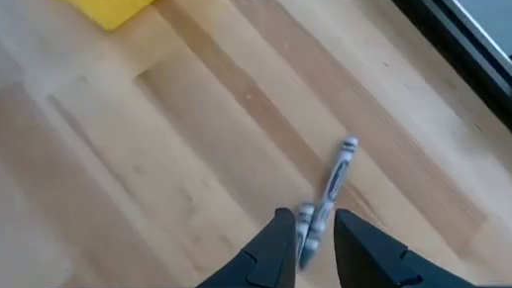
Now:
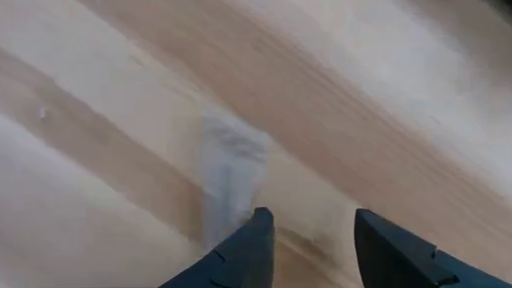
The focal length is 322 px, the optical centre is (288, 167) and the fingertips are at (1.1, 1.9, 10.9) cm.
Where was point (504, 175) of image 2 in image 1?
[469, 184]
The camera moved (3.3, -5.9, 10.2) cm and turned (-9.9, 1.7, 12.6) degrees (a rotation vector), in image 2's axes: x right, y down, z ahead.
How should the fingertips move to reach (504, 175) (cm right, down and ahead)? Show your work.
Match in image 1: (469, 184)
Lens distortion: small
With the camera's turn undone = (469, 184) rotated by (9.9, -1.7, -12.6) degrees = (453, 90)
Shift in y = 90 - 175 = -85 px
Pixels from centre = 90 - 167 = -77 px
Depth = (focal length · move down - pixels from centre · move ahead) / shift = (322 · (-5.9) - (-77) · 10.2) / (-85) = (-1899.8 - (-785.4)) / (-85) = -1114.4 / (-85) = 13.1 cm
Right of the camera = (x - centre x) · depth / focal length = (504 - 288) · 13.1 / 322 = 8.8 cm
Down from the camera = (y - centre y) · depth / focal length = (175 - 167) · 13.1 / 322 = 0.3 cm
Offset = (right, down, depth) - fingertips = (8.8, 0.3, 13.1) - (1.1, 1.9, 10.9) = (7.7, -1.6, 2.2) cm
Between the fingers? no
